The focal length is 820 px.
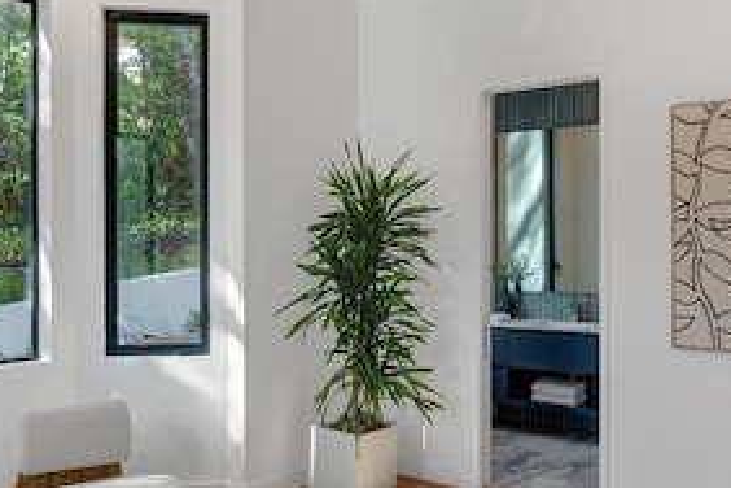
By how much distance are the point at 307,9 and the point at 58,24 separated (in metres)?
1.36

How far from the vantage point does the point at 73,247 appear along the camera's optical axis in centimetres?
430

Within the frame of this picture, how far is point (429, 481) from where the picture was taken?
15.7ft

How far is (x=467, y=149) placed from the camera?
15.1 ft

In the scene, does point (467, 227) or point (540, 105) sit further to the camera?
point (540, 105)

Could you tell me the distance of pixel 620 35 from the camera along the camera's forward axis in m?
4.06

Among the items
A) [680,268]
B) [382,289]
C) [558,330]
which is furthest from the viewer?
[558,330]

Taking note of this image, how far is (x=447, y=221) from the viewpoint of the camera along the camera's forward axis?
15.5ft

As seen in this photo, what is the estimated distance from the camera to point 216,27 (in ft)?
14.9

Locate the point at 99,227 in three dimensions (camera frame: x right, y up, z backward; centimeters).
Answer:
(-138, 9, -433)

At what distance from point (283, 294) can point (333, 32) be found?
1.61 m

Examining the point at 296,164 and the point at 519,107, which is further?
the point at 519,107

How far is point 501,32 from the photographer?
14.7 feet

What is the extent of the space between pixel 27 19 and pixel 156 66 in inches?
26.3

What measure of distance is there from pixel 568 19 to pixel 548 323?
2484mm

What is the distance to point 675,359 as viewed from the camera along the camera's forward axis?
12.7 ft

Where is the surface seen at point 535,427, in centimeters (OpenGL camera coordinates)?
(127, -136, -604)

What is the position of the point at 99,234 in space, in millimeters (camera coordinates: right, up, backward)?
(-1381, 45, -4336)

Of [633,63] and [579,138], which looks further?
[579,138]

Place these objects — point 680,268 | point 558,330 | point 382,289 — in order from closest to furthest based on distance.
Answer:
point 680,268, point 382,289, point 558,330

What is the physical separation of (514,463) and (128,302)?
2580mm

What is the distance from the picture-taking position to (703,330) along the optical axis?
3.74m

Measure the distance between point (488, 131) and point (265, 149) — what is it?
126cm
